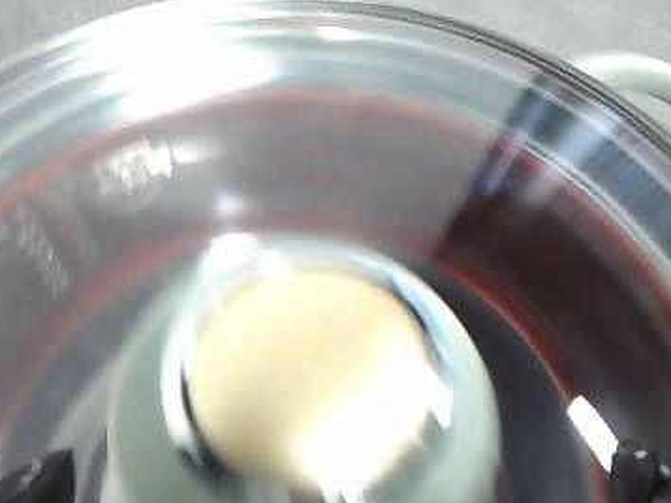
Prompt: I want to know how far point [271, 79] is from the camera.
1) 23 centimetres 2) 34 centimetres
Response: 1)

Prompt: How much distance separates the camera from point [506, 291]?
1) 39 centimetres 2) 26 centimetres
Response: 2)

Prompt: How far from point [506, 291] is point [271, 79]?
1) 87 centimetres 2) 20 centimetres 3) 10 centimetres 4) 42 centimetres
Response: 3)

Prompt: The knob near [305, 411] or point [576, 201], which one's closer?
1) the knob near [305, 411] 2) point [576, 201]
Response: 1)

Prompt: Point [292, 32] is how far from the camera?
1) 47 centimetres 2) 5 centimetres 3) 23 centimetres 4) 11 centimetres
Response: 3)

